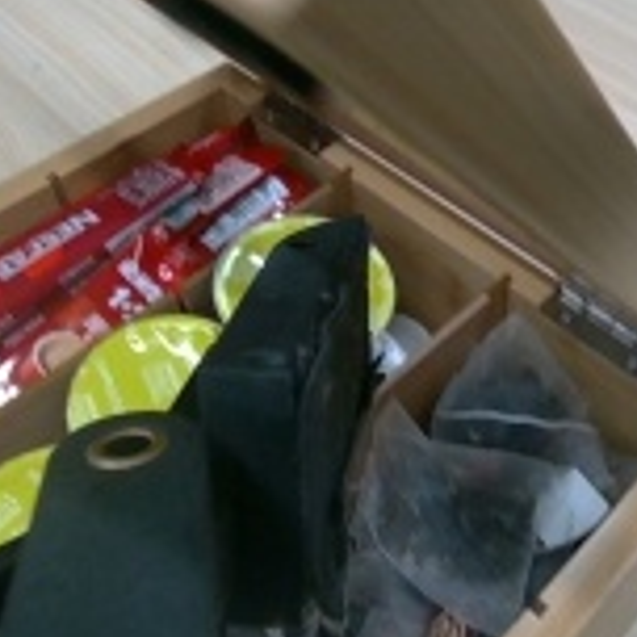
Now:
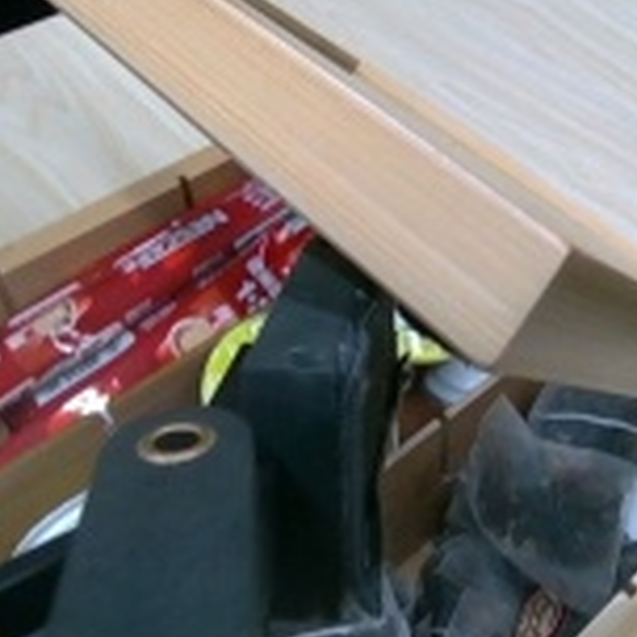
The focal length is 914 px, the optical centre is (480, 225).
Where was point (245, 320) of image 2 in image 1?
[119, 330]
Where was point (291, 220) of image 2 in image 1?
[170, 215]
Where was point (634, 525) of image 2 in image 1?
[549, 532]
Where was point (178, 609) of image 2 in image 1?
on the gripper
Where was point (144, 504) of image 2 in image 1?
on the gripper
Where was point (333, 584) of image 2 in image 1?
on the gripper
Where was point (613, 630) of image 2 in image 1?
out of view
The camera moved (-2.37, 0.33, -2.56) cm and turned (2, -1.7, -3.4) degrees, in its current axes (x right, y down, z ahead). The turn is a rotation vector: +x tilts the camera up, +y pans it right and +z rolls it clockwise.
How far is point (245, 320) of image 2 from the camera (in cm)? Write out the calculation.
In image 1: (119, 330)
Lens distortion: small
Corrected for the turn = (119, 330) rotated by (-2, 1.7, 3.4) degrees = (142, 340)
Disparity in x = 142 − 245 = -103 px
Pixels from centre = 142 − 480 = -338 px
Depth = (focal length × move right − pixels from centre × move ahead) / disparity = (914 × (-2.37) − (-338) × (-2.56)) / (-103) = (-2166.18 − 865.28) / (-103) = -3031.46 / (-103) = 29.4 cm
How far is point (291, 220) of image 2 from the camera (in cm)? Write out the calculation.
In image 1: (170, 215)
Lens distortion: small
Corrected for the turn = (170, 215) rotated by (-2, 1.7, 3.4) degrees = (200, 229)
Disparity in x = 200 − 291 = -91 px
Pixels from centre = 200 − 480 = -280 px
Depth = (focal length × move right − pixels from centre × move ahead) / disparity = (914 × (-2.37) − (-280) × (-2.56)) / (-91) = (-2166.18 − 716.8) / (-91) = -2882.98 / (-91) = 31.7 cm
